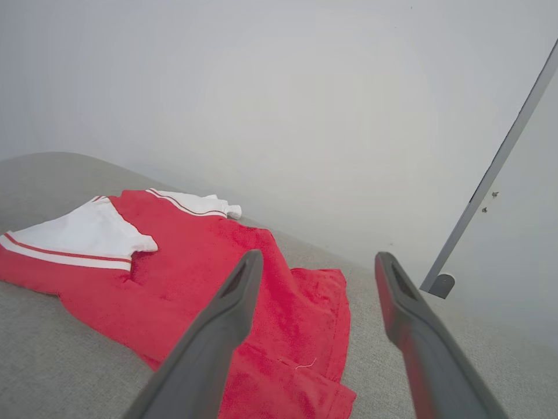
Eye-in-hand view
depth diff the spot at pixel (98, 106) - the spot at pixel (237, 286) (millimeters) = 726
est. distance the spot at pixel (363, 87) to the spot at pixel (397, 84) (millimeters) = 60
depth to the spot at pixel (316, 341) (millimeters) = 299
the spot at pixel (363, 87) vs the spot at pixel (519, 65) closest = spot at pixel (519, 65)
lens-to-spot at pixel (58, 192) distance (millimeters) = 498
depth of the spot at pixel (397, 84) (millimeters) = 466
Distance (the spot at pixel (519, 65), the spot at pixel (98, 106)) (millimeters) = 951
